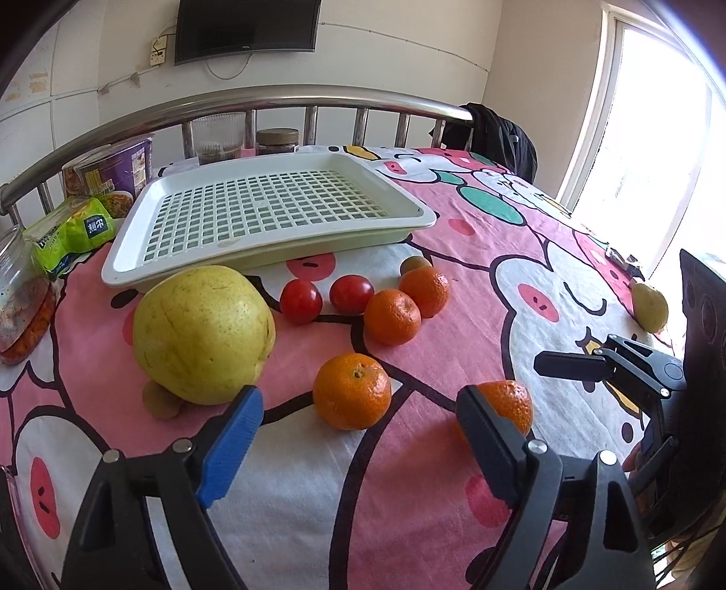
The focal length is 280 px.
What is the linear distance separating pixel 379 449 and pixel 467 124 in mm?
935

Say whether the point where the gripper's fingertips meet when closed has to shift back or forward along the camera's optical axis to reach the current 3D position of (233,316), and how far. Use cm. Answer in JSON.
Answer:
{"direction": "back", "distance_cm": 2.3}

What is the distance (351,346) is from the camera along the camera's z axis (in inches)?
7.21

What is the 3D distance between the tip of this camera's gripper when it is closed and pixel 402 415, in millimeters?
42

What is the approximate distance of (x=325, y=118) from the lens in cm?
137.7

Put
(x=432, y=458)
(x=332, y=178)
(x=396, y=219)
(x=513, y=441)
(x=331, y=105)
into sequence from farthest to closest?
(x=331, y=105) > (x=332, y=178) > (x=396, y=219) > (x=432, y=458) > (x=513, y=441)

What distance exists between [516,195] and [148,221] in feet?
2.196

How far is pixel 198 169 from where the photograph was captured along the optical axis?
311 mm

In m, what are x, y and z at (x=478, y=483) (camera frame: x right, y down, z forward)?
(0.067, 0.095, 0.125)

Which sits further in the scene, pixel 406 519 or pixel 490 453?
pixel 406 519

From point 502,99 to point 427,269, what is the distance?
2.279 meters

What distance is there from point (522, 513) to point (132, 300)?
27.5 cm

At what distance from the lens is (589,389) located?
0.176m

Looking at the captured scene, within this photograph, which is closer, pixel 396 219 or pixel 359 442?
pixel 359 442

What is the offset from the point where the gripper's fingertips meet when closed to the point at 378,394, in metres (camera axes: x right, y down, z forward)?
(0.010, 0.005, 0.000)

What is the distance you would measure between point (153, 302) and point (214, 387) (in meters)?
0.047

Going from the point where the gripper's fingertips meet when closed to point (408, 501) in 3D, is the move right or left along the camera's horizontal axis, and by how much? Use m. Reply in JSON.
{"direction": "right", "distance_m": 0.025}

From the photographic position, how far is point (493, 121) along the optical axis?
2.161 feet

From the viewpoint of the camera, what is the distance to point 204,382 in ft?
0.337

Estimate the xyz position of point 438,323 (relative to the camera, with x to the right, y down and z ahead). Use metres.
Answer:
(0.061, 0.008, 0.209)

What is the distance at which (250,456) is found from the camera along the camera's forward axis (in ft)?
0.403

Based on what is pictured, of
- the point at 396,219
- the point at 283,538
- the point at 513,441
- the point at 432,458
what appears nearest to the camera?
the point at 513,441

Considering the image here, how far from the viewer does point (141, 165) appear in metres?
0.246

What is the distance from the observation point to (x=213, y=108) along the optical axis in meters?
0.401

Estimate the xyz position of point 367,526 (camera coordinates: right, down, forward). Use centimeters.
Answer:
(0.4, 10.3, 10.7)

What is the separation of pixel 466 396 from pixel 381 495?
0.068 meters

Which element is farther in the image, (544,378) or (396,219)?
(396,219)
